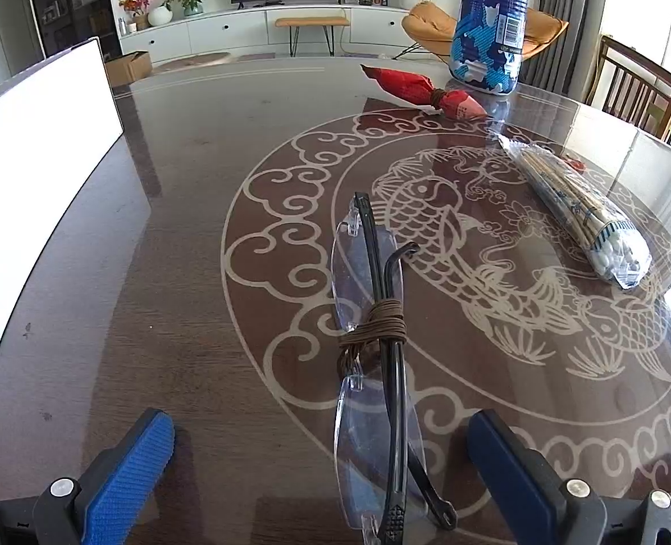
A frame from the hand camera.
(1) Which of the point at (299, 228) or the point at (290, 92) is the shorter distance from the camera?
Solution: That's the point at (299, 228).
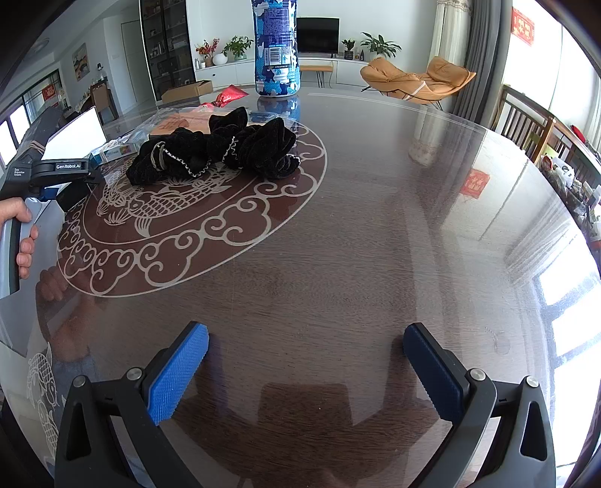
(2) Which of the point at (145, 380) or the point at (331, 380) is the shorter distance from the camera?
Solution: That's the point at (145, 380).
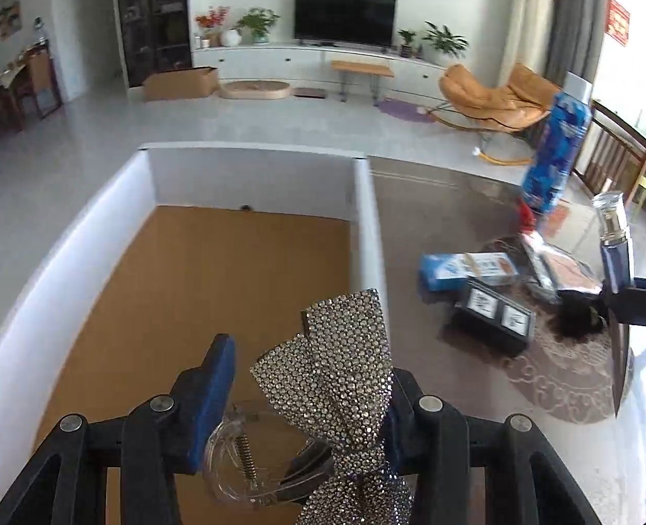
(3) Which of the point at (411, 86) or the point at (558, 186) is the shorter distance from the camera?
Solution: That's the point at (558, 186).
